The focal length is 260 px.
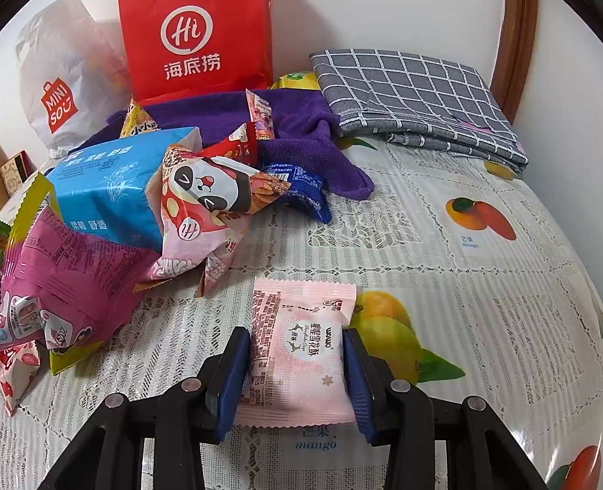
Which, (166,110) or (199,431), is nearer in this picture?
(199,431)

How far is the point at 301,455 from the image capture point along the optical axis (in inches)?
3.17

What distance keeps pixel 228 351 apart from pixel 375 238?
4.79 inches

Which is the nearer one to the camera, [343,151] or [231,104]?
[343,151]

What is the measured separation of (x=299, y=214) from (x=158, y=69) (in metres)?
0.36

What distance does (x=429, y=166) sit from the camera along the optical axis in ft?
0.84

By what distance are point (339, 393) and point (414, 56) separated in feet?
1.68

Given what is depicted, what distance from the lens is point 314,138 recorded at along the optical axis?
19.5 cm

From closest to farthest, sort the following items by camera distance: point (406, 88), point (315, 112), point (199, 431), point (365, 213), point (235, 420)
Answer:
1. point (199, 431)
2. point (235, 420)
3. point (365, 213)
4. point (315, 112)
5. point (406, 88)

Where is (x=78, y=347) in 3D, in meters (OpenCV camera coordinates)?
(-0.111, 0.048, 0.088)

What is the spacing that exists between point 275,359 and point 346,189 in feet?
0.47

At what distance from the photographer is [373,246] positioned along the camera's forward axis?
0.17m

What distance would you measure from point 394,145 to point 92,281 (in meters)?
0.32

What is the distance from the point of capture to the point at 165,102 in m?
0.34

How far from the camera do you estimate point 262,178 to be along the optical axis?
0.468ft

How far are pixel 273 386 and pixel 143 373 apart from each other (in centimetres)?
6.8

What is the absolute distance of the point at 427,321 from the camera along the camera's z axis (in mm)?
128

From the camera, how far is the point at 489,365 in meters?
0.11

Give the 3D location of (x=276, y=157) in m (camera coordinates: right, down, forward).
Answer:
(-0.020, -0.068, 0.198)

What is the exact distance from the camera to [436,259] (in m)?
0.16

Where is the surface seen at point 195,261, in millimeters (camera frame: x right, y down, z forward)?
(-51, 7, 118)

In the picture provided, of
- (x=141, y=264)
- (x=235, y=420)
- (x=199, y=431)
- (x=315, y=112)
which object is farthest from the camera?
(x=315, y=112)

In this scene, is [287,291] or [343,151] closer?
[287,291]
